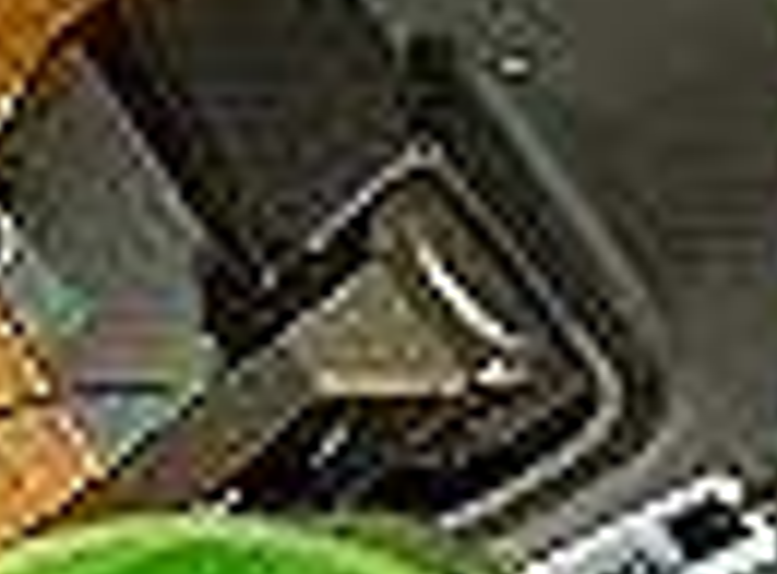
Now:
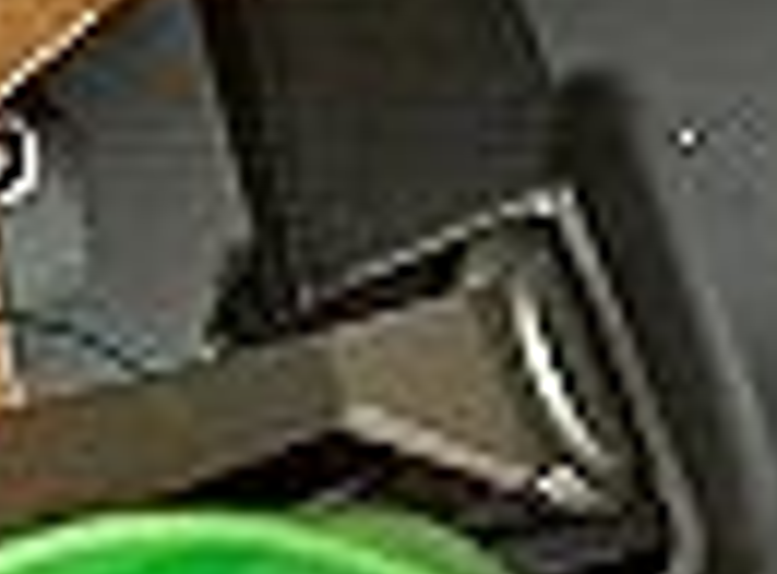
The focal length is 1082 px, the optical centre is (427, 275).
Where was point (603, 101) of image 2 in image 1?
[442, 58]
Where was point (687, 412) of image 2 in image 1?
[576, 284]
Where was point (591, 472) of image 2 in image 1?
[516, 356]
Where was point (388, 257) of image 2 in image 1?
[322, 225]
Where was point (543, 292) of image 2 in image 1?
[440, 235]
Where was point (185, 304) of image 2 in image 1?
[175, 315]
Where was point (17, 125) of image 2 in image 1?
out of view
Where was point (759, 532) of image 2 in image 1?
[655, 350]
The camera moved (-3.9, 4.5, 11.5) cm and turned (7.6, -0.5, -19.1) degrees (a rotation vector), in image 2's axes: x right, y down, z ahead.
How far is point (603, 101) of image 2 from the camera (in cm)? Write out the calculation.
Same point in image 1: (442, 58)
Lens distortion: small
Without the rotation = (442, 58) rotated by (-7.6, 0.5, 19.1) degrees = (497, 220)
Disparity in y = 220 − 101 = 119 px
Pixels from centre = 220 − 275 = -55 px
Depth = (focal length × move down − pixels from centre × move ahead) ÷ disparity = (1082 × 4.5 − (-55) × 11.5) ÷ 119 = (4869 − (-632.5)) ÷ 119 = 5501.5 ÷ 119 = 46.2 cm
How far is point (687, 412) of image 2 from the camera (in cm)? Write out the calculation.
Same point in image 1: (576, 284)
Lens distortion: small
Without the rotation = (576, 284) rotated by (-7.6, 0.5, 19.1) degrees = (552, 477)
Disparity in x = 552 − 687 = -135 px
Pixels from centre = 552 − 427 = 125 px
Depth = (focal length × move right − pixels from centre × move ahead) ÷ disparity = (1082 × (-3.9) − 125 × 11.5) ÷ (-135) = (-4219.8 − 1437.5) ÷ (-135) = -5657.3 ÷ (-135) = 41.9 cm
